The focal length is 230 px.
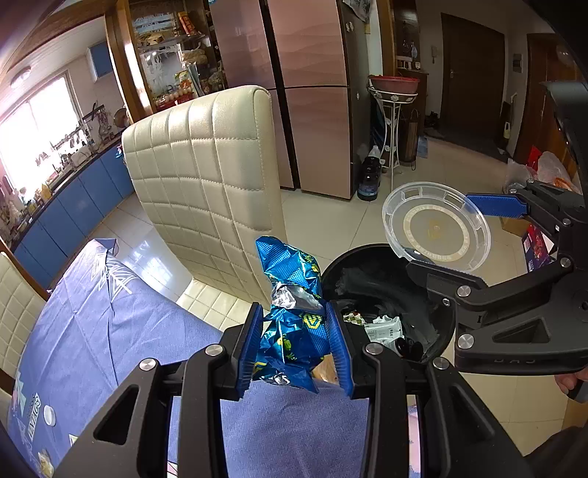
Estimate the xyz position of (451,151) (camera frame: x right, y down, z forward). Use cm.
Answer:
(185.8, -116.3, 199.6)

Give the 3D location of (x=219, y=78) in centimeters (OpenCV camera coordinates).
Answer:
(-59.1, -137.3, 134.9)

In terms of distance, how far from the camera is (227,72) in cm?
112.3

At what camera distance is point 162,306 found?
10.53 inches

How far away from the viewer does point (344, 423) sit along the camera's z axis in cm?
15.3

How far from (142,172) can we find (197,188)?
0.578 ft

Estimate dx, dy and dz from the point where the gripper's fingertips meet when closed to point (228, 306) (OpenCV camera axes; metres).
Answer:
(-0.184, 0.124, 0.477)

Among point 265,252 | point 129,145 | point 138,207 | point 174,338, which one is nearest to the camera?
point 265,252

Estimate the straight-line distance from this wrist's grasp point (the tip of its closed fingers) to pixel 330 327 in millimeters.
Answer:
35

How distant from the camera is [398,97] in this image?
40.03 inches

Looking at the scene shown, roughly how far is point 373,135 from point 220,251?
171.4 centimetres

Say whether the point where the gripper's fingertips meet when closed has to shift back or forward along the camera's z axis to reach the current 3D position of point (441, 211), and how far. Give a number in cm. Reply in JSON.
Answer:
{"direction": "forward", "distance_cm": 2.3}

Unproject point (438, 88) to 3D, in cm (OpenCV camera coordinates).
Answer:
(218.1, -243.9, 221.7)

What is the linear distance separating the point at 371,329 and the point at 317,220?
106.4cm

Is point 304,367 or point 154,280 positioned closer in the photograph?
point 304,367

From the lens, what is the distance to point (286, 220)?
4.919 ft

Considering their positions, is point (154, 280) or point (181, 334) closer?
point (181, 334)

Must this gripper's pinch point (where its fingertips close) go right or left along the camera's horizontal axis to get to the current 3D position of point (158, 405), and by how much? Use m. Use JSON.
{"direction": "left", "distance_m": 0.043}

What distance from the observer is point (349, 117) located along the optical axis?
107.5cm

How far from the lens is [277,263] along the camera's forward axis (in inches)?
5.08

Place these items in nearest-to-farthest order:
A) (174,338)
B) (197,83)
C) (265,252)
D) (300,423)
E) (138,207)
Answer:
(265,252)
(300,423)
(174,338)
(197,83)
(138,207)

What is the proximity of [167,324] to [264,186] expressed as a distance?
214 mm

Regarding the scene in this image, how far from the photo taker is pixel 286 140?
1383 millimetres

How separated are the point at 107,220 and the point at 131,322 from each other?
287.8 centimetres

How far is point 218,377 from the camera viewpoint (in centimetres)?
6.4

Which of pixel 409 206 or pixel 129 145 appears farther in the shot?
pixel 129 145

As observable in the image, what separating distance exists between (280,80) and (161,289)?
1.509 metres
